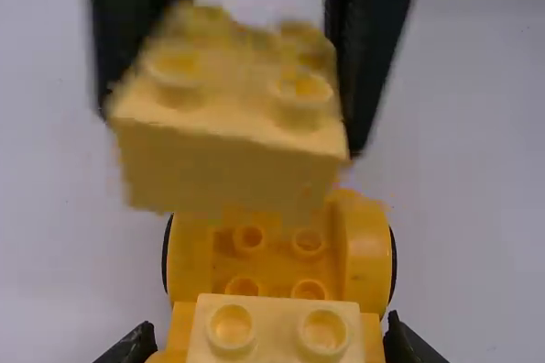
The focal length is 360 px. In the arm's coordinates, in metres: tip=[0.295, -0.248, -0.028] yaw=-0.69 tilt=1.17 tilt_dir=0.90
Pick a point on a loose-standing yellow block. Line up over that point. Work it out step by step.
Loose-standing yellow block: at (225, 167)
Spot straight below the gripper: (261, 345)
Error right in the image ≈ -0.002 m
Error up in the image ≈ 0.004 m
Image right, in the arm's axes = (cos(yaw), sin(yaw)) = (cos(-0.69), sin(-0.69)) = (0.771, -0.637)
Image up, in the arm's axes = (-sin(yaw), cos(yaw)) = (0.637, 0.771)
Move = error right × image right + error up × image up = -0.002 × (0.771, -0.637) + 0.004 × (0.637, 0.771) = (0.001, 0.004) m
New position = tip + move = (0.295, -0.248) + (0.001, 0.004) = (0.296, -0.244) m
Length of the move = √(0.001² + 0.004²) = 0.004 m
Lined up before moving (within 0.02 m)? 0.004 < 0.02, so yes
